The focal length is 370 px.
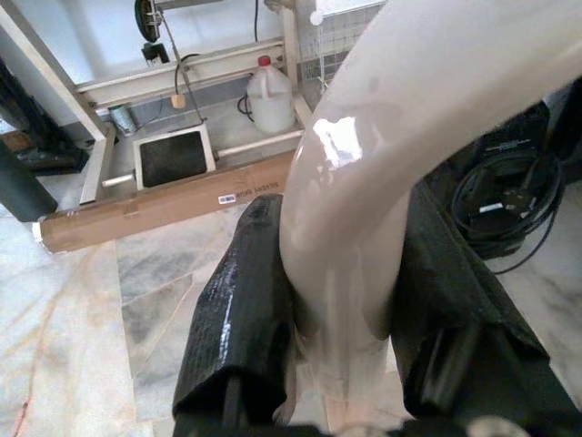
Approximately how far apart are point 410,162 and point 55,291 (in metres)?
1.086

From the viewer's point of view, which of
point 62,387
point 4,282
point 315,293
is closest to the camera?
point 315,293

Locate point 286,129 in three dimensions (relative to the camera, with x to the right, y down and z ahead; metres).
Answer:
(-0.018, -0.272, 1.216)

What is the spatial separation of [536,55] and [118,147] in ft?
4.687

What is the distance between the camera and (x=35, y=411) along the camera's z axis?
0.747 metres

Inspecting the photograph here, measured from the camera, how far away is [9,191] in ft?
3.396

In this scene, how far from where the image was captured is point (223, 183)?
100.8cm

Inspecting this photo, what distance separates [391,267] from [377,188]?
2.2cm

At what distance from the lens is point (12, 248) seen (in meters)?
1.064

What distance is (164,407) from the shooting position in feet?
2.362

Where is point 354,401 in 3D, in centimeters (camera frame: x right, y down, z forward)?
(1.7, 5.2, 10.1)

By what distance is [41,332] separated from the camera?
33.98 inches

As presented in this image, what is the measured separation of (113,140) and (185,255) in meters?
0.616

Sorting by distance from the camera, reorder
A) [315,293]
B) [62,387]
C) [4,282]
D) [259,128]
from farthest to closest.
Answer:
[259,128], [4,282], [62,387], [315,293]

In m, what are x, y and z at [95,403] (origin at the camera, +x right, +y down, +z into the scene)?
(-0.398, 0.388, 0.740)

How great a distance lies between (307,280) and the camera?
0.213ft

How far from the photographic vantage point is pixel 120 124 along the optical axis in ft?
4.354

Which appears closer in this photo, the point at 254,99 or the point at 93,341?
the point at 93,341

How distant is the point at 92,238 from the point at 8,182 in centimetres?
28.6

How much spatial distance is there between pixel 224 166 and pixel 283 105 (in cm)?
27.4

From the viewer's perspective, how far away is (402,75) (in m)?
0.073

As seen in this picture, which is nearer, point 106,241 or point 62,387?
point 62,387

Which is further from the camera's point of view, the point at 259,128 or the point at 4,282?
the point at 259,128
